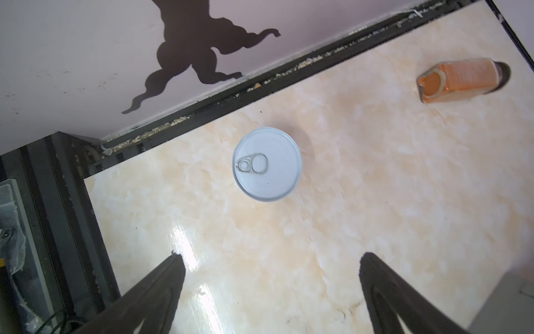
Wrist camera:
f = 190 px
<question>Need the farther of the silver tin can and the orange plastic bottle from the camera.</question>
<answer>the orange plastic bottle</answer>
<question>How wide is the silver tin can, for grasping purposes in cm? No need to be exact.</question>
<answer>7 cm</answer>
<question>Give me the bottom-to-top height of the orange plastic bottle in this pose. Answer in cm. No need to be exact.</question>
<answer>4 cm</answer>
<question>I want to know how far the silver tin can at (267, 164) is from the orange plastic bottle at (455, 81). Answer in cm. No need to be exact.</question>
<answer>28 cm</answer>
